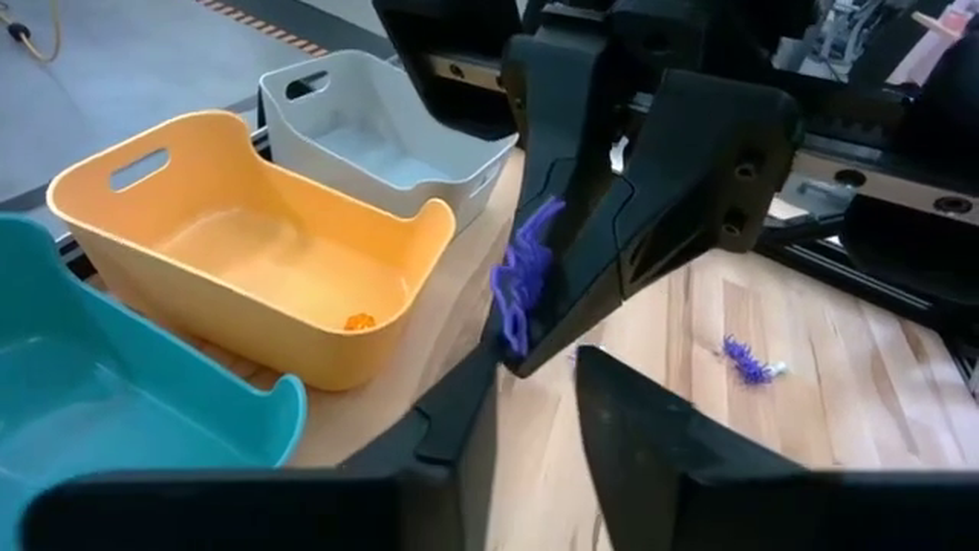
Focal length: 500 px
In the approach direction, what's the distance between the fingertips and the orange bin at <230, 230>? About 26.6 cm.
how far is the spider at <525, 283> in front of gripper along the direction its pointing About 1.2 cm.
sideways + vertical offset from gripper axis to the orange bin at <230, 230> 21.0 cm to the left; 3.6 cm down.
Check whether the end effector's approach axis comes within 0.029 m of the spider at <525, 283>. Yes.
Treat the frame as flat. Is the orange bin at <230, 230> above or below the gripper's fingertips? Above.
